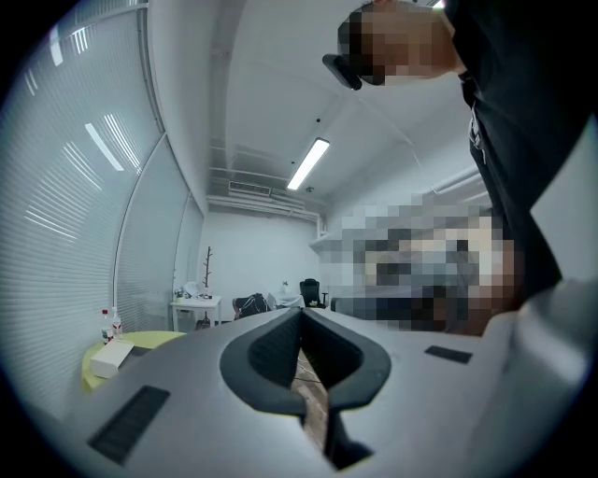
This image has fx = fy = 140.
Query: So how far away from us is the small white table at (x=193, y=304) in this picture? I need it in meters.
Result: Estimated at 1.54 meters.
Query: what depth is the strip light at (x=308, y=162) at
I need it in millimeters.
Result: Close to 2090 millimeters.
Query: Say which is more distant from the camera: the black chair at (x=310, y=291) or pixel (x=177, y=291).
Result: The black chair at (x=310, y=291) lies farther out.
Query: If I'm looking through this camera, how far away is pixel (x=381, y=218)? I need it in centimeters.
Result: Depth: 223 centimeters.
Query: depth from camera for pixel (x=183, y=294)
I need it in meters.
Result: Maybe 1.77 meters.
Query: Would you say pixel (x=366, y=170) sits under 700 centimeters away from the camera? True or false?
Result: true
